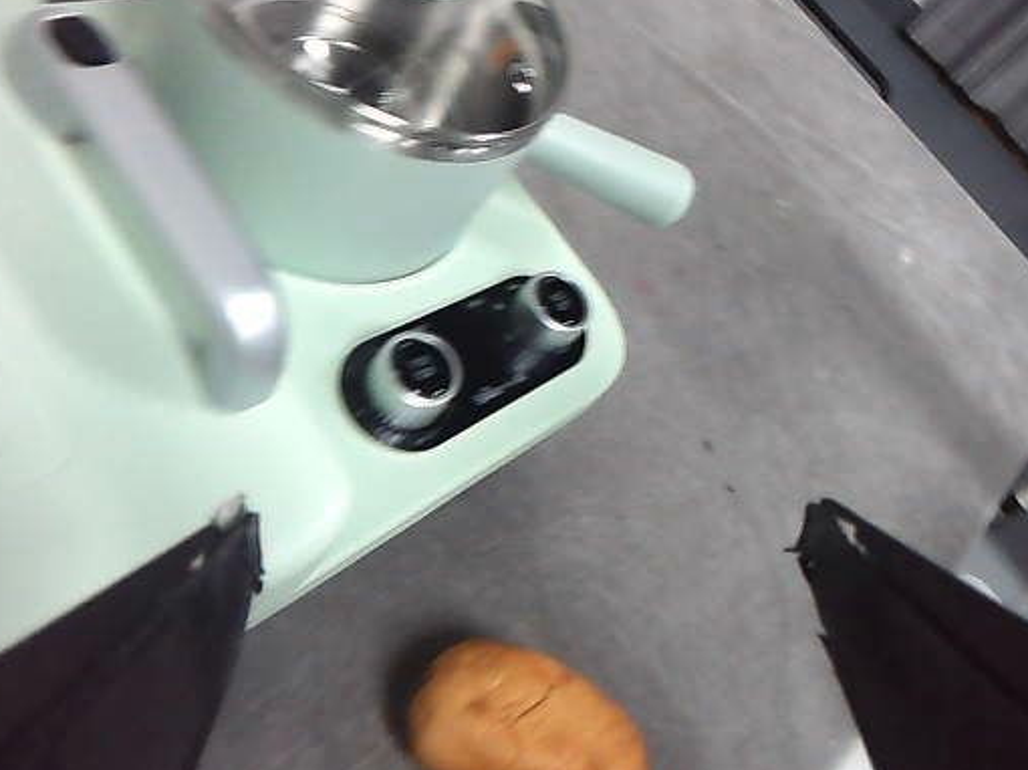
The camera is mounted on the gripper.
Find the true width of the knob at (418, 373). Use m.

My estimate is 0.037 m.

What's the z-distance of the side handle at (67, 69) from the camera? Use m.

Maybe 0.278 m.

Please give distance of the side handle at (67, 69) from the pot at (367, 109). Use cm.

Somewhere around 9.0 cm.

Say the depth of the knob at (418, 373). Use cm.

Approximately 34.5 cm.

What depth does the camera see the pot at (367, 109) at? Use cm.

That's 30.3 cm.

